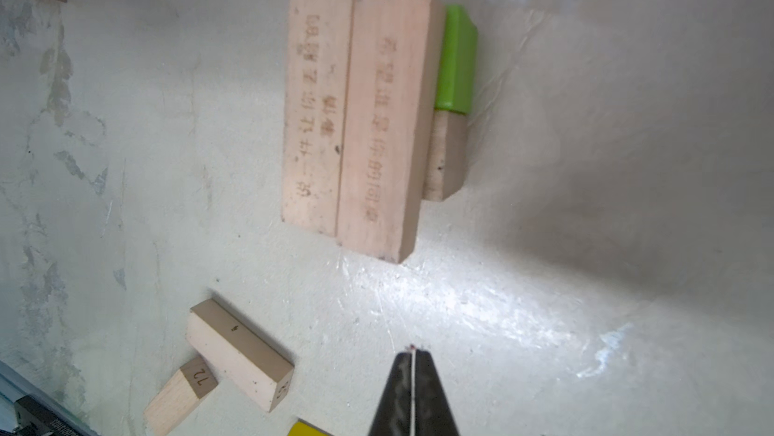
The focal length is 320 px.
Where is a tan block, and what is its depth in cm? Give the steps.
Position in the image: (447, 156)
Endpoints: (442, 200), (454, 113)
Span in the image = sqrt((454 - 442)^2 + (200 - 113)^2) = 88 px
Physical span: about 2.9 cm
Depth = focal length * physical span / span in the image = 320 * 2.9 / 88 = 10.5 cm
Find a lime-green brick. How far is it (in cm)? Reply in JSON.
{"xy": [455, 59], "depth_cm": 10.0}
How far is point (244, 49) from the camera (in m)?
0.17
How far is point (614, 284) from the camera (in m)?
0.12
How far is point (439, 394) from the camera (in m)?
0.08
